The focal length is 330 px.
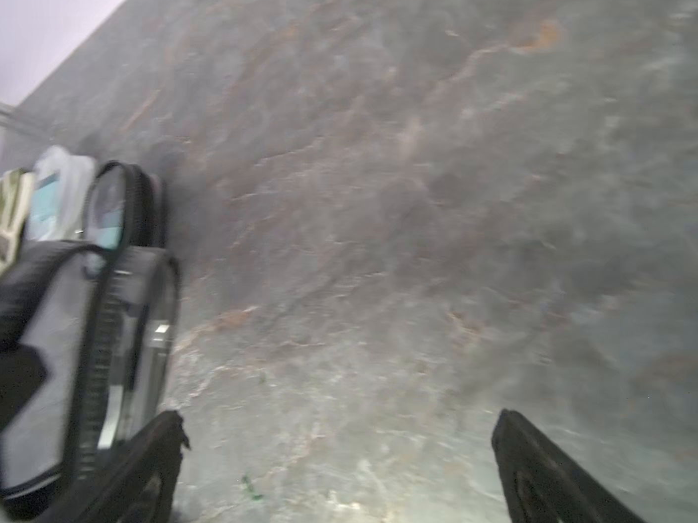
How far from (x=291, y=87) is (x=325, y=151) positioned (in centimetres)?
6.6

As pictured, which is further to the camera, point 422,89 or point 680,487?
point 422,89

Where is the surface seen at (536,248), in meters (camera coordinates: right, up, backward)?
(0.086, 0.006, -0.158)

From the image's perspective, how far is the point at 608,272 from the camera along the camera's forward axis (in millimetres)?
145

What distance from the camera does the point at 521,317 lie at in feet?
0.515

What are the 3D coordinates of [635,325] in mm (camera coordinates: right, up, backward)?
(113, -23, -139)

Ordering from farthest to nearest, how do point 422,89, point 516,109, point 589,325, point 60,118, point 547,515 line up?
1. point 60,118
2. point 422,89
3. point 516,109
4. point 589,325
5. point 547,515

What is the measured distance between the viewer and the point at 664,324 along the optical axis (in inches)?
5.31

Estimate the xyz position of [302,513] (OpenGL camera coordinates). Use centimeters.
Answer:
(-2.7, -13.1, -19.3)

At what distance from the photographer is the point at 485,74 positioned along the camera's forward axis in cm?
17.9

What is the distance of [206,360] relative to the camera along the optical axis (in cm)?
24.5

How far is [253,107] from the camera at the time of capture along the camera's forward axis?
0.262 meters

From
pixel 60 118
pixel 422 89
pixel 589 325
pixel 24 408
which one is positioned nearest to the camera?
pixel 24 408

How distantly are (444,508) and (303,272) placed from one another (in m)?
0.135

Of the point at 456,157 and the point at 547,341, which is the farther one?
the point at 456,157

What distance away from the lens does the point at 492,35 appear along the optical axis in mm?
181

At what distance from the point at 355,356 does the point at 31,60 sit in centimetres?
70.1

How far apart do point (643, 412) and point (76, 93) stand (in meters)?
0.642

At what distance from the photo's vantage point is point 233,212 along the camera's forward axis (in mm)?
255

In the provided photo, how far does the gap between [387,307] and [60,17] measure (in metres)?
0.611

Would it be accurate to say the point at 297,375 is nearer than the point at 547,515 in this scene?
No

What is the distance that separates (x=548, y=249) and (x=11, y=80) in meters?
0.823

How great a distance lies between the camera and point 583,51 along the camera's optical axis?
15.9 cm
